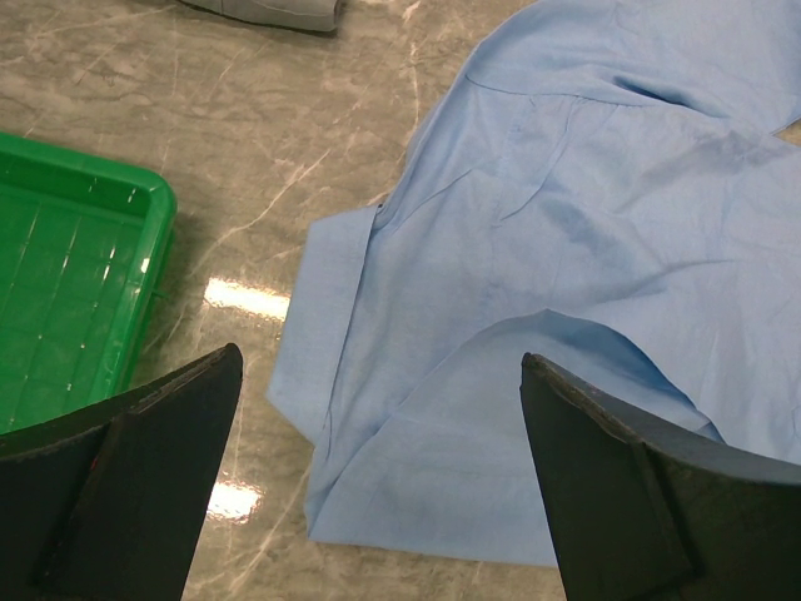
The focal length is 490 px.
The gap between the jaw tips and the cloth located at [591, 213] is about 291 millimeters.
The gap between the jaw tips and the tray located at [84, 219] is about 272 millimeters.
